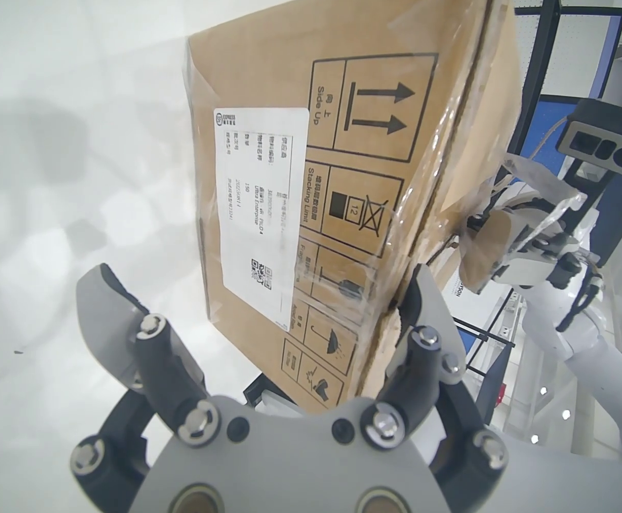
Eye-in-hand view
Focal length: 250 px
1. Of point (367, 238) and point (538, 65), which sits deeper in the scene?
Point (538, 65).
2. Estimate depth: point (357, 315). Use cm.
About 12 cm.
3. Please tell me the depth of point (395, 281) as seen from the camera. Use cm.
I'd say 11 cm.
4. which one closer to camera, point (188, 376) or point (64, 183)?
Point (188, 376) is the nearer one.
